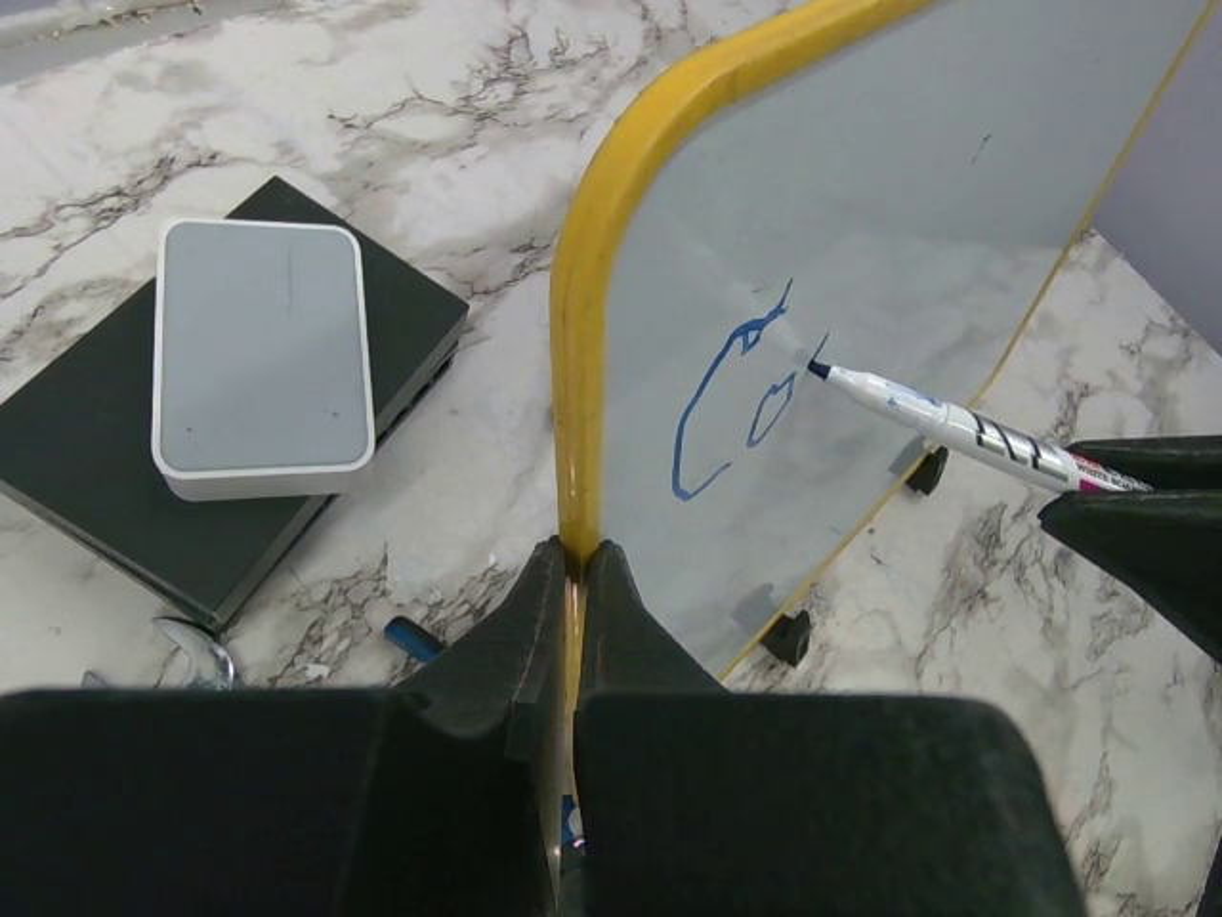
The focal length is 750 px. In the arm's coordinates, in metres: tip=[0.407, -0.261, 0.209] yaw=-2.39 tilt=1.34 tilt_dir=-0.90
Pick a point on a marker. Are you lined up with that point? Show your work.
Marker: pixel (1016, 453)
Where the gripper would land if lowered vertically: (583, 562)
Offset right in the image ≈ 0.099 m
Offset up in the image ≈ 0.031 m
Image right, in the arm's axes = (cos(yaw), sin(yaw)) = (cos(-2.39), sin(-2.39)) = (-0.731, -0.683)
Image up, in the arm's axes = (-sin(yaw), cos(yaw)) = (0.683, -0.731)
Move = offset right × image right + offset up × image up = 0.099 × (-0.731, -0.683) + 0.031 × (0.683, -0.731) = (-0.051, -0.090) m
Goal = tip + move = (0.407, -0.261) + (-0.051, -0.090) = (0.356, -0.351) m
Length of the move = √((-0.051)² + (-0.090)²) = 0.103 m
Lined up (within 0.02 m)? 0.103 ≥ 0.02, so no
